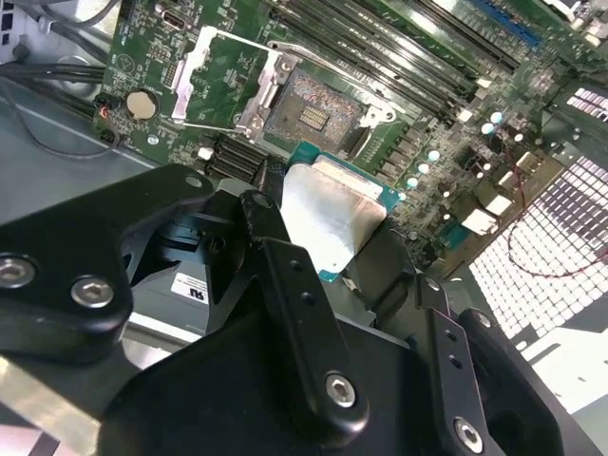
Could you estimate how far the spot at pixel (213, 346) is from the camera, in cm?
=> 6.7 cm.
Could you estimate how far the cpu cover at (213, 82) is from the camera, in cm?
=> 26.2 cm.
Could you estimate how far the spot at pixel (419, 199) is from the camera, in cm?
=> 31.3 cm.
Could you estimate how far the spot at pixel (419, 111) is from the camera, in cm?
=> 27.2 cm.
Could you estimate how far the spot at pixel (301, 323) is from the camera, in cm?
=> 7.1 cm.
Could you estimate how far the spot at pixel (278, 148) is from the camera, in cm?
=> 28.7 cm.
